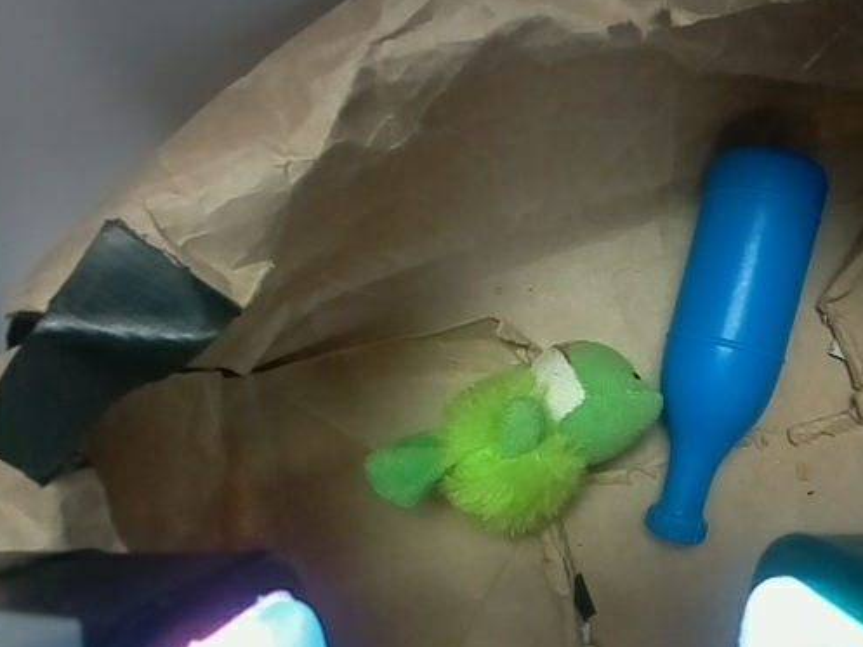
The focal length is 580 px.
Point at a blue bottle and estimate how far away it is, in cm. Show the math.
Location: (764, 193)
Endpoints: (675, 541), (776, 150)
Span in the image = √((776 − 675)² + (541 − 150)²) = 404 px
Actual span ≈ 11.4 cm
Distance from the camera = focal length × actual span ÷ span in the image = 580 × 11.4 ÷ 404 = 16.4 cm
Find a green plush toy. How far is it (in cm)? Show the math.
Location: (514, 444)
Endpoints: (476, 383), (561, 506)
Span in the image = √((561 − 476)² + (506 − 383)²) = 150 px
Actual span ≈ 4.0 cm
Distance from the camera = focal length × actual span ÷ span in the image = 580 × 4.0 ÷ 150 = 15.5 cm
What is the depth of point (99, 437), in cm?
8.4
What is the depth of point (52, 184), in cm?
22.0
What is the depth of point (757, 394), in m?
0.160
